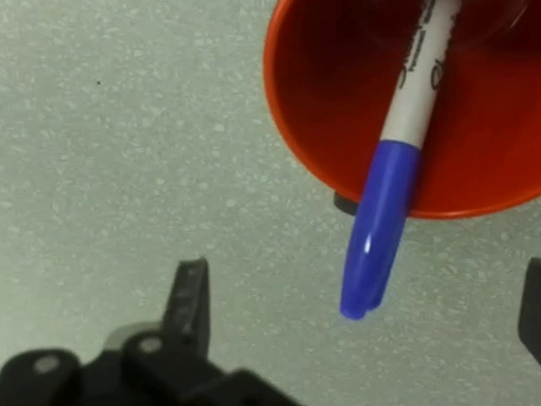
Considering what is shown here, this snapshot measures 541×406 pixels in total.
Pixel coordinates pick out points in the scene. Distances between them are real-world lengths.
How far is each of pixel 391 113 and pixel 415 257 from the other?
0.156 meters

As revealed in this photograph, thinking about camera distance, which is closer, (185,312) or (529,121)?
(185,312)

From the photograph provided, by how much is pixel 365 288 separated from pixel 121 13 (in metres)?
0.167

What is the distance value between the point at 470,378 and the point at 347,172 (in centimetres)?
24.0

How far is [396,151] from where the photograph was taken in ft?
0.528

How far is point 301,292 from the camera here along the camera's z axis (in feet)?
1.148

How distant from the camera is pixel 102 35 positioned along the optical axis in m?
0.264

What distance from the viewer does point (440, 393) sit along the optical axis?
14.86 inches

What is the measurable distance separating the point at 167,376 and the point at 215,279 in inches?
10.13

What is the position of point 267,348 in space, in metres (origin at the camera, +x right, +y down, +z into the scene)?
(-0.002, 0.097, 0.396)

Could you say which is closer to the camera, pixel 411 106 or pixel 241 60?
pixel 411 106

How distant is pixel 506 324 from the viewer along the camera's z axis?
322 millimetres

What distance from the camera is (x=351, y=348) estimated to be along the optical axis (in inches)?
14.65

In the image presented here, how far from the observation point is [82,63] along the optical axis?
277mm

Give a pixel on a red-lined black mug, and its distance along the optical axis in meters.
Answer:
(525,160), 0.169 meters

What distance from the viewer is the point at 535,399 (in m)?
0.356

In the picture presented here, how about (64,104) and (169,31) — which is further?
(64,104)

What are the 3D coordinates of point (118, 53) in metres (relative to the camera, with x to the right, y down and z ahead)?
(-0.069, -0.068, 0.269)
